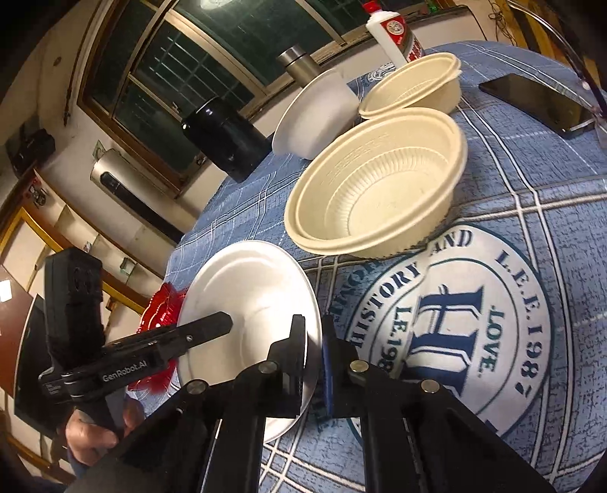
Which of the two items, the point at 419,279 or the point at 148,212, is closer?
the point at 419,279

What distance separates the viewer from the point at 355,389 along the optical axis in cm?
7.2

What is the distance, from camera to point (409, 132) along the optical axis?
160 millimetres

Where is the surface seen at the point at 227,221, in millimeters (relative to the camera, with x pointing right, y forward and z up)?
(-154, 414, 74)

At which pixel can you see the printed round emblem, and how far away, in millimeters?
[455, 322], 88 millimeters

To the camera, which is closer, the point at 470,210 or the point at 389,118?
the point at 470,210

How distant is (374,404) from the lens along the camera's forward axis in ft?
0.196

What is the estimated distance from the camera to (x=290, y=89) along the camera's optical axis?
1126 mm

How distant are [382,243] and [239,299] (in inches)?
4.70

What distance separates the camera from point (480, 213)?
0.109m

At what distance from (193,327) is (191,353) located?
0.024 meters

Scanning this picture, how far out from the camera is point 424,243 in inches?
5.36

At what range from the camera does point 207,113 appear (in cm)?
44.6

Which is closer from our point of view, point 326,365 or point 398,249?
point 326,365

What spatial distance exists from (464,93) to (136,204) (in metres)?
2.244

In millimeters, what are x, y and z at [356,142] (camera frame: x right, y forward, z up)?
(44, 195, 111)

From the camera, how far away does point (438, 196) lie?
0.310 ft

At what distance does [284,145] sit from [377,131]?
124mm

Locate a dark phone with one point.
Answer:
[538, 102]
